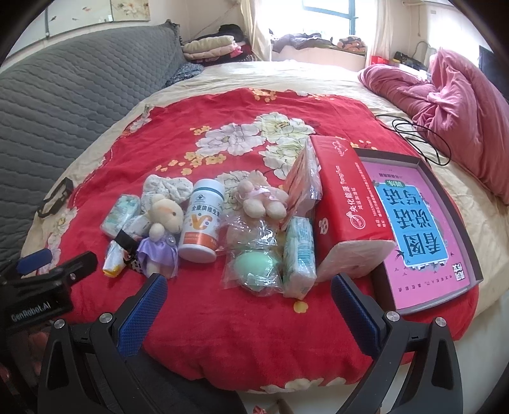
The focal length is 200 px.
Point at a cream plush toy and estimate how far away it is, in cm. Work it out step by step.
Pixel: (260, 199)
Edge pixels: (239, 182), (284, 217)
Span in pixels = √((284 - 239)² + (217 - 182)²) = 57 px
Real span ≈ 6.9 cm
Distance from the camera = focal length × real span / span in pixels = 200 × 6.9 / 57 = 24.2 cm
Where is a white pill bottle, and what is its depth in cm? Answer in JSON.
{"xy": [198, 238], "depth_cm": 22.0}
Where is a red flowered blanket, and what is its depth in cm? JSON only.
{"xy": [234, 338], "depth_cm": 17.3}
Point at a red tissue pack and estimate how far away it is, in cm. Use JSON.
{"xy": [354, 239], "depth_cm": 15.3}
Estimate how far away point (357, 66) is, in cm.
198.3
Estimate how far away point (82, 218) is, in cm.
29.4
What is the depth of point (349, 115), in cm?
50.5
